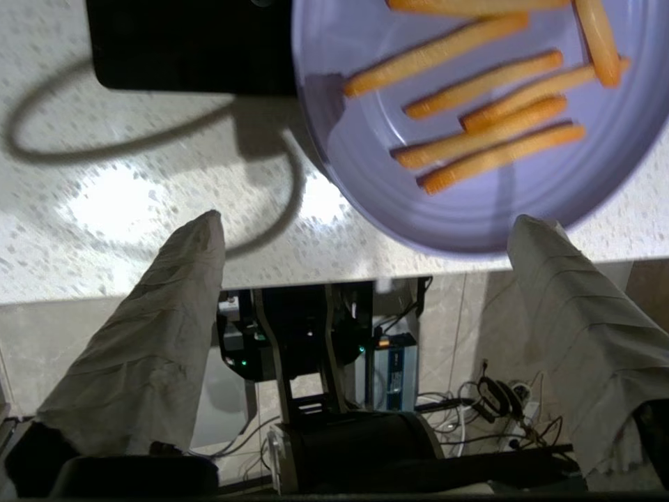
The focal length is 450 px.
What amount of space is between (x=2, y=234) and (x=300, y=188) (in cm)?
14.3

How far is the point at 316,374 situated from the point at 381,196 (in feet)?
2.632

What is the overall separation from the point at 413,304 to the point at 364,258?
2.485 feet

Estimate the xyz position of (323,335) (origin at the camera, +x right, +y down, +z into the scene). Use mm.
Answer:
(-24, 175, 942)

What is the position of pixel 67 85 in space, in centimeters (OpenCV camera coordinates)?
(-11.6, -7.2, 19.4)

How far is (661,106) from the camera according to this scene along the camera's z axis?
22.8 cm

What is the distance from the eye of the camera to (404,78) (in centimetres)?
21.8

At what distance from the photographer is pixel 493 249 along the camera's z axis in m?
0.235

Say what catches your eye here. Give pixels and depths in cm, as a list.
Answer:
- plate (493,194): 24.7 cm

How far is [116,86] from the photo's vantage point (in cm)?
19.5

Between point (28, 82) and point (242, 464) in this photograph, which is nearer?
point (28, 82)

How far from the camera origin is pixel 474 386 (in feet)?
4.608

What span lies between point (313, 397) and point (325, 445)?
1.245 feet

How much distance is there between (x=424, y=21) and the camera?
0.212 metres

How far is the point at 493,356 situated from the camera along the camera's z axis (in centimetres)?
137.3

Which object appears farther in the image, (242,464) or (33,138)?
(242,464)

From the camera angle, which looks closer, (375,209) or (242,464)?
(375,209)

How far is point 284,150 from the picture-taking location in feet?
0.741
